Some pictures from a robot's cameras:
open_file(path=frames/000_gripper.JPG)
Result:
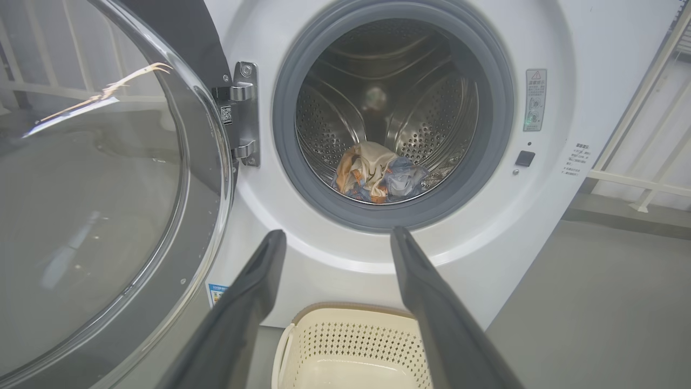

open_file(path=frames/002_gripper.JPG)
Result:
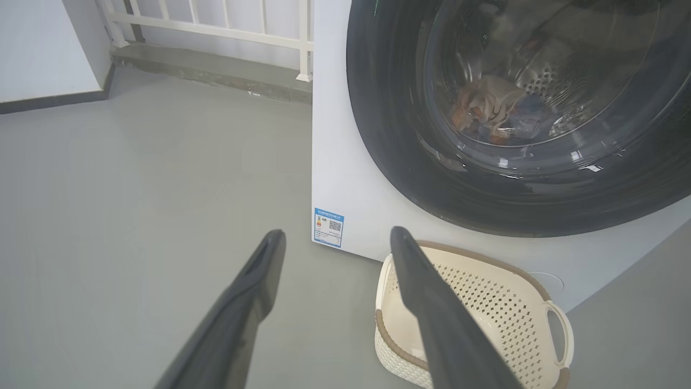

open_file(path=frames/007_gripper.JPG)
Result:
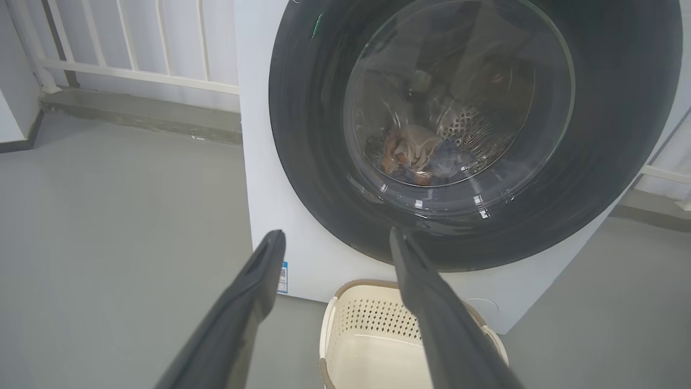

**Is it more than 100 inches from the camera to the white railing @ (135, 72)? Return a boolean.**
False

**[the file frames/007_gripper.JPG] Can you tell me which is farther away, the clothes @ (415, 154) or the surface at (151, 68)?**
The surface at (151, 68).

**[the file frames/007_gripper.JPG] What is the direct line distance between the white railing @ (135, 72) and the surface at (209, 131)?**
15.1 inches.

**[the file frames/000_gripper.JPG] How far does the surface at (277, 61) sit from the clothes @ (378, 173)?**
10.7 inches.

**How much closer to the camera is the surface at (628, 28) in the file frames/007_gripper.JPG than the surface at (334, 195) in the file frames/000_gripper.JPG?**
8.5 inches.

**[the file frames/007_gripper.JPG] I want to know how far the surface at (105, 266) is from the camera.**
24.0 inches.

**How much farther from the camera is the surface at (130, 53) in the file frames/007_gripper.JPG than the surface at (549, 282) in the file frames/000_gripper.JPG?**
9.1 inches.

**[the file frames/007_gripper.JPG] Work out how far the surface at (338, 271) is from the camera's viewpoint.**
20.6 inches.

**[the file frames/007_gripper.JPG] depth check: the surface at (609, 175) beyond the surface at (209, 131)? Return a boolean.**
False

